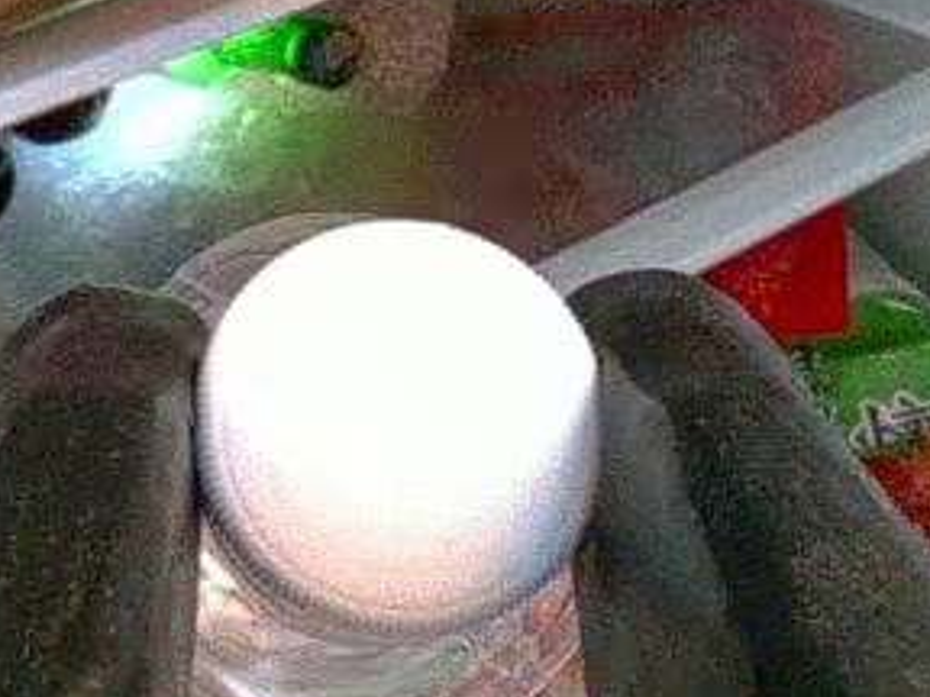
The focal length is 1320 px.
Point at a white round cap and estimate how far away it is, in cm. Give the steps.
Location: (398, 382)
Edge pixels: (397, 224), (397, 634)
Size in pixels = 634 - 224 = 410 px
Physical size ≈ 2.7 cm
Depth = focal length * physical size / size in pixels = 1320 * 2.7 / 410 = 8.7 cm
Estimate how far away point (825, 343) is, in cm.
53.3
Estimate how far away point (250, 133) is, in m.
0.598
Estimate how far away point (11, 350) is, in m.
0.091
